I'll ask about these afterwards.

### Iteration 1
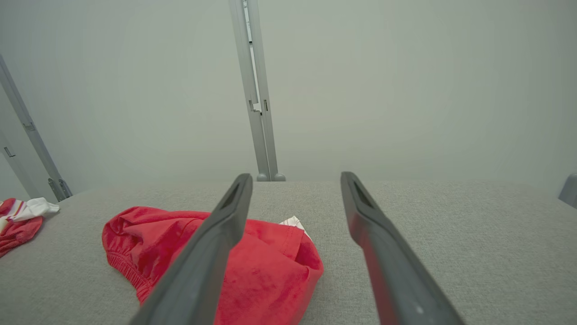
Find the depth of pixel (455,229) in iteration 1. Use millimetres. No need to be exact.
298


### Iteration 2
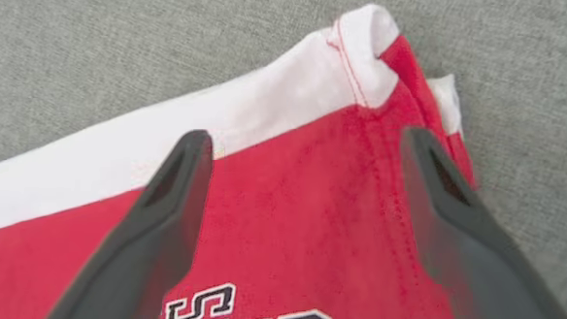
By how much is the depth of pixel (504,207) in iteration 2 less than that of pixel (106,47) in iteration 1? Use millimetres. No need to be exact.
590


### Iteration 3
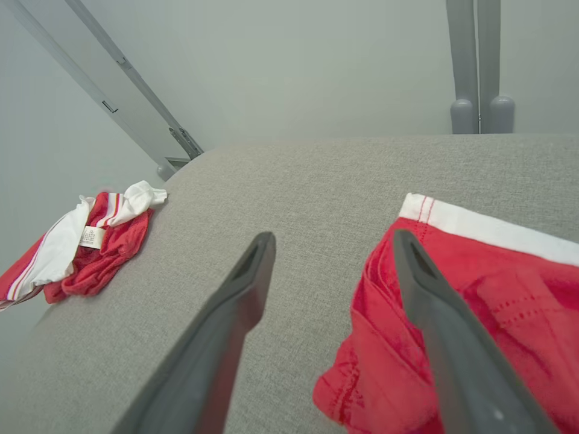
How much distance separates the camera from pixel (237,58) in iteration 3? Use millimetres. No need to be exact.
750

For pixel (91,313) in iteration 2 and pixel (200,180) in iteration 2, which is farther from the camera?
pixel (200,180) in iteration 2

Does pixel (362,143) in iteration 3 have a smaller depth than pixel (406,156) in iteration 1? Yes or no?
Yes.

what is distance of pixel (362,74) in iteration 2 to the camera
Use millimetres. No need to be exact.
133

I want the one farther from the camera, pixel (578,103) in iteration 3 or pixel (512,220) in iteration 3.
pixel (578,103) in iteration 3

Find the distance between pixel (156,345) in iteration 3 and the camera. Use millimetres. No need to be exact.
276

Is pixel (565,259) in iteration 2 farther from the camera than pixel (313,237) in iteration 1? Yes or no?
No.

